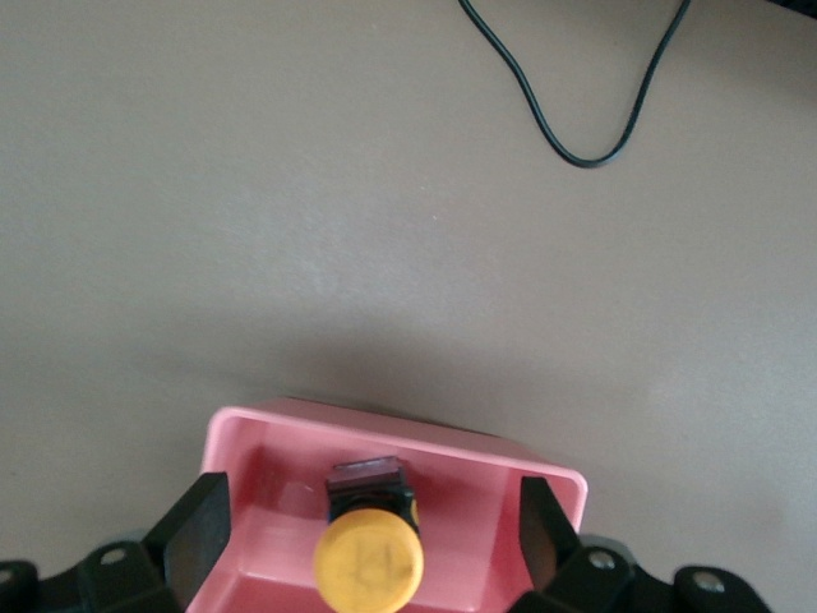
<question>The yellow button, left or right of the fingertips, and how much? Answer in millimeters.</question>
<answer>3 to the left</answer>
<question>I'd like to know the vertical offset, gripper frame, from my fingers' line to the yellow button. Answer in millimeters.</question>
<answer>26 down</answer>
